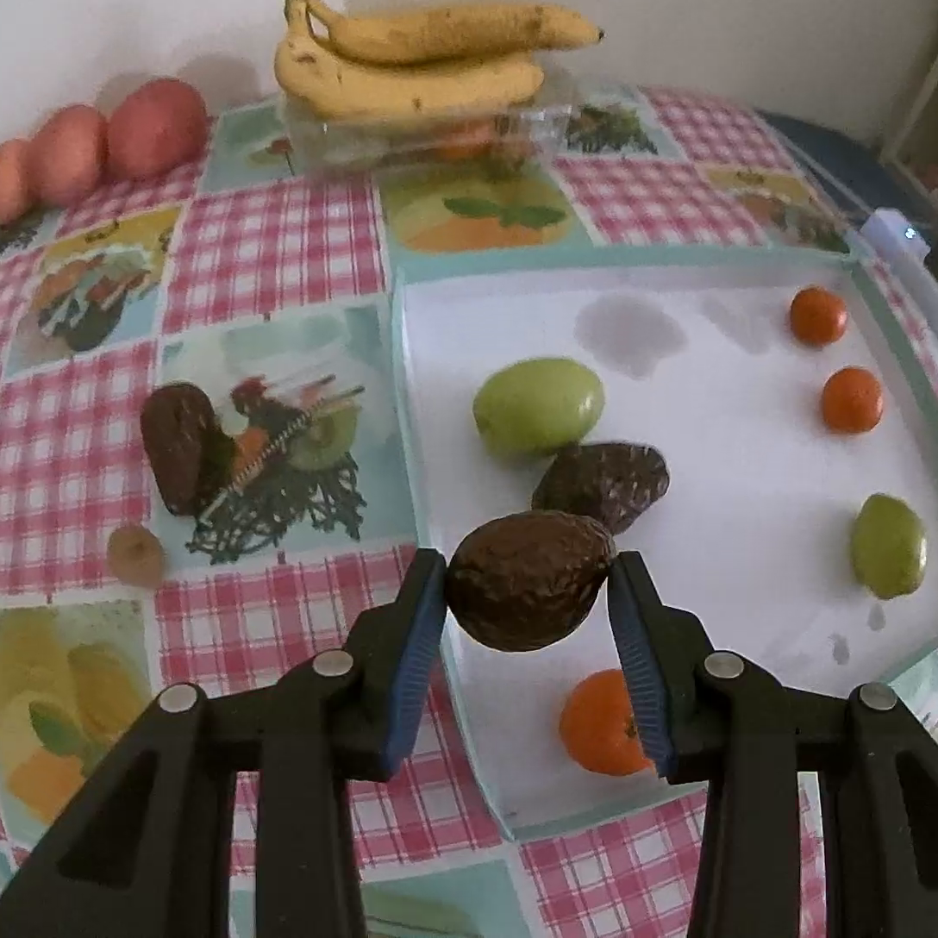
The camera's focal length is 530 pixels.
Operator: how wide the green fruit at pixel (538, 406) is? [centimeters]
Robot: 3.5 centimeters
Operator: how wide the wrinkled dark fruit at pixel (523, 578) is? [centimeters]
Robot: 3.2 centimeters
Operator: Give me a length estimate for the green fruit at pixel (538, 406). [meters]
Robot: 0.050 meters
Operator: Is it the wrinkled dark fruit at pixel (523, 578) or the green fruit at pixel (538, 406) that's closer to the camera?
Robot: the wrinkled dark fruit
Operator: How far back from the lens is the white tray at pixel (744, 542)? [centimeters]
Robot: 21.3 centimeters
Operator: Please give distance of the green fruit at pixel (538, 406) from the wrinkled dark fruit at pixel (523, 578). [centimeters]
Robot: 9.3 centimeters
